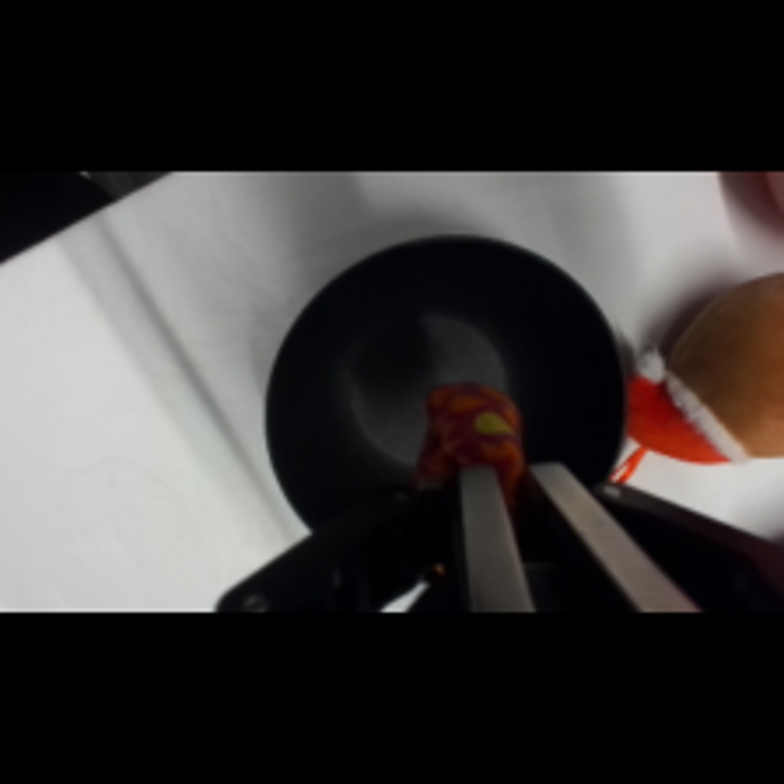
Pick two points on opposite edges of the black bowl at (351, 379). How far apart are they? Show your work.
Physical size ≈ 16.2 cm
Opposite edges: (269, 399), (615, 346)
Size in pixels = √((615 - 269)² + (399 - 346)²) = 350 px
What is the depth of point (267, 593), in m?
0.080
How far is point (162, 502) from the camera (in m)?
0.265
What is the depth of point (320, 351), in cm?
22.5
